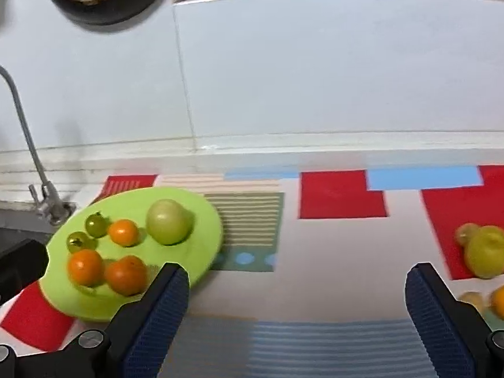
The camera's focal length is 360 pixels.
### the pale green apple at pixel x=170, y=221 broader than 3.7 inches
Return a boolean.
false

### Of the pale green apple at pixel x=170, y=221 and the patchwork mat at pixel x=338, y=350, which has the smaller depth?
the patchwork mat

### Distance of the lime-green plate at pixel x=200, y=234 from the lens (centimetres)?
It's roughly 37.4 centimetres from the lens.

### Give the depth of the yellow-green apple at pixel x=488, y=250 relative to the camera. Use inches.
Depth: 11.3 inches.

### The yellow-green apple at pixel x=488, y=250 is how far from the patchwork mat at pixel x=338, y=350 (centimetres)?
Around 16.1 centimetres.

